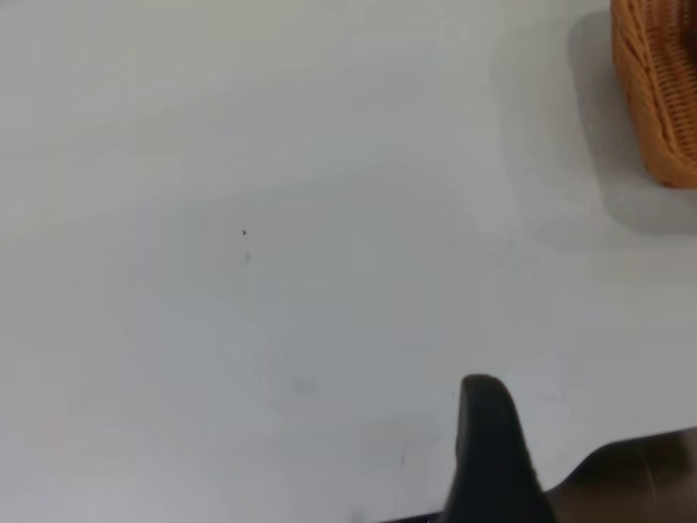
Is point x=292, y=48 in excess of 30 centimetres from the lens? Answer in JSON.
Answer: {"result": true}
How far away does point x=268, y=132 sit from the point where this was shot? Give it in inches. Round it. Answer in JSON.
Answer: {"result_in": 22}
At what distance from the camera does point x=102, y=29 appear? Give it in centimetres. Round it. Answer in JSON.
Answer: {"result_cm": 61}
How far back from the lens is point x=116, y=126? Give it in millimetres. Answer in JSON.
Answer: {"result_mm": 577}
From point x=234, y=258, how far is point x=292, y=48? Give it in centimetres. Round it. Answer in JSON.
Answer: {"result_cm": 19}
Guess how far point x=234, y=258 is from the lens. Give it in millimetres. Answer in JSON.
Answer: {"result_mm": 531}
